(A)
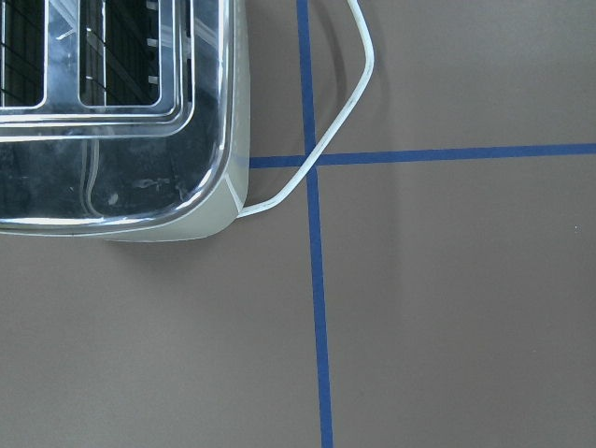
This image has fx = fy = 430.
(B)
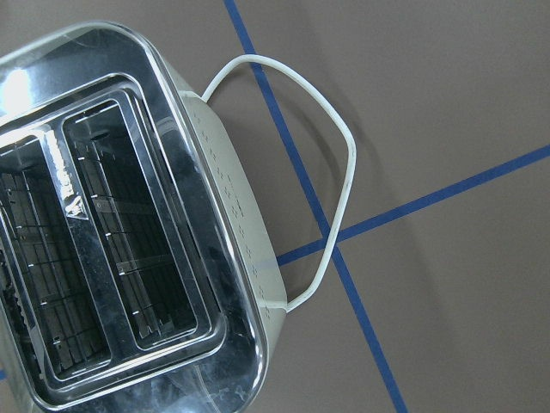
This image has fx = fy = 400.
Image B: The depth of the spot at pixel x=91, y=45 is 9.3 inches.
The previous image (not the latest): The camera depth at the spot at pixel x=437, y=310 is 15.2 inches.
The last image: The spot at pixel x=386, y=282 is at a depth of 15.2 inches.
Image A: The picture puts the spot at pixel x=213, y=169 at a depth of 8.1 inches.
